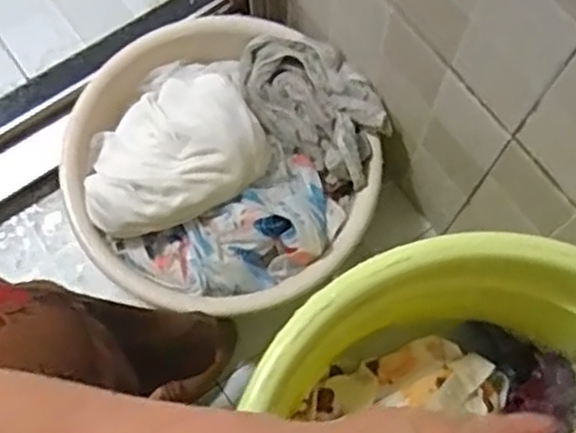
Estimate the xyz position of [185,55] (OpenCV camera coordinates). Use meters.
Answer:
(-0.113, -0.178, 0.802)

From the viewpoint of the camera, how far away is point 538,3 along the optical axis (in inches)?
17.39

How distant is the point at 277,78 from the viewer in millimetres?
762

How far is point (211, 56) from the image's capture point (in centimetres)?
80.7

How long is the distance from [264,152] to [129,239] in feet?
0.543

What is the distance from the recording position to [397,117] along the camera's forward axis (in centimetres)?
73.2

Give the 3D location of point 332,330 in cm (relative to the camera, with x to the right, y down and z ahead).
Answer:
(3.3, 8.3, 53.6)

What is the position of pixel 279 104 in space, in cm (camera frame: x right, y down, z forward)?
(-0.9, -11.8, 76.0)

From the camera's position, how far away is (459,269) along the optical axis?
512mm

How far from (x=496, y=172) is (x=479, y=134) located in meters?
0.040

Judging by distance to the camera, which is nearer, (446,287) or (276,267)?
(446,287)

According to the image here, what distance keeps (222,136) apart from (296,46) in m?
0.142

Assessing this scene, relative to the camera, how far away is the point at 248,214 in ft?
2.319

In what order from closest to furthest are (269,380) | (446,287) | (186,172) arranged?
(269,380), (446,287), (186,172)

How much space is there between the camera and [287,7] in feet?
2.599

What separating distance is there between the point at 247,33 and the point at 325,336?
394 mm

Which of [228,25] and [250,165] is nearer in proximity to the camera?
[250,165]

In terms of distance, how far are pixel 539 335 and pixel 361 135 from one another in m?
0.264

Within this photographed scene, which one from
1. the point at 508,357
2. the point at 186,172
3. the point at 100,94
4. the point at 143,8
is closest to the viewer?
the point at 508,357

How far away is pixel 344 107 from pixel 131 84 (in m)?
0.239

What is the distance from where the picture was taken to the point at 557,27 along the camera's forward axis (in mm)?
442

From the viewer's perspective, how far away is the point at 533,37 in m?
0.465

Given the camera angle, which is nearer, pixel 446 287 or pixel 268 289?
pixel 446 287
